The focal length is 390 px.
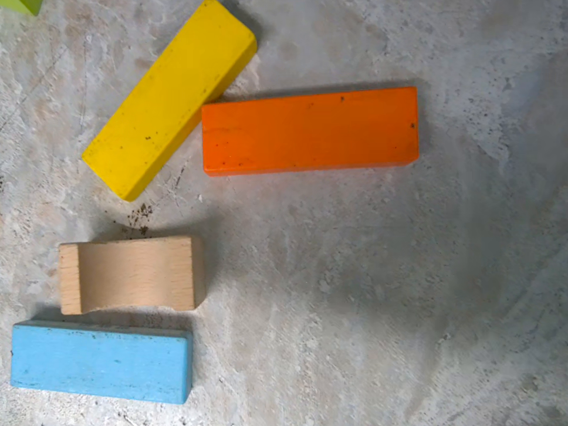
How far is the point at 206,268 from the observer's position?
0.186m

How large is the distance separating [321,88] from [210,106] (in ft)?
0.173

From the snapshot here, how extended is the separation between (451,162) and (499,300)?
5.9 centimetres

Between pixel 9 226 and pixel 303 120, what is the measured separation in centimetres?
15.3

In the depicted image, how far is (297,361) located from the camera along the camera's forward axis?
0.186 metres

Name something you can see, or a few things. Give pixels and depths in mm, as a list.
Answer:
- light blue bar (100, 364): 163 mm
- orange bar (308, 132): 181 mm
- plain wooden arch (132, 273): 173 mm
- long yellow bar (170, 97): 177 mm

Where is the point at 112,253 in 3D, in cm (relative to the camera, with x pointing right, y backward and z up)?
(-7.9, -17.0, -1.7)

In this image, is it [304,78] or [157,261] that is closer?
[157,261]

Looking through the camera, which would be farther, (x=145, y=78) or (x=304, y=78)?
(x=304, y=78)

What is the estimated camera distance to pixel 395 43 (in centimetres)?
20.2

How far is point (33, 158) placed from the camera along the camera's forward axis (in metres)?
0.182

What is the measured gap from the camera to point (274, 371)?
18.4 centimetres

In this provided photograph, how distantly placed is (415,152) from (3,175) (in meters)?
0.196

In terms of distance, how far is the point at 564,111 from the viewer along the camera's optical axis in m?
0.206

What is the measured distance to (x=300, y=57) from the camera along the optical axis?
19.8 centimetres

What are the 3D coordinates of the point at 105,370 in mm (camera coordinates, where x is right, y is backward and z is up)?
(-81, -163, -67)

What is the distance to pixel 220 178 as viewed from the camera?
0.190 m

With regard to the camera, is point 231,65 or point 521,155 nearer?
point 231,65
